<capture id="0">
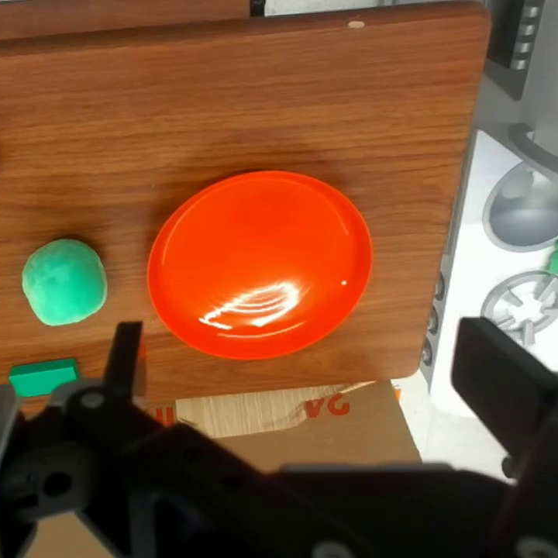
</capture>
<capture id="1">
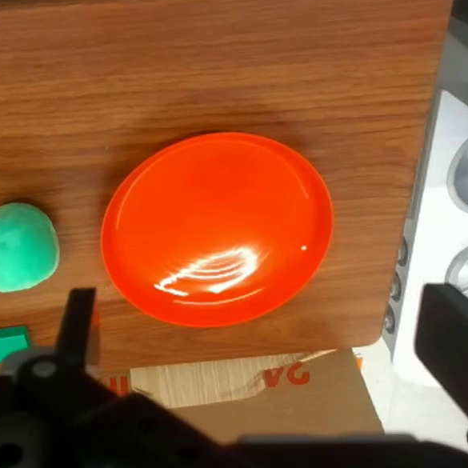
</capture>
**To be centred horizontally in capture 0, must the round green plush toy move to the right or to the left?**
right

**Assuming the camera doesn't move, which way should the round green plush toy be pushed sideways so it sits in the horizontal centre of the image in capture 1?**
right

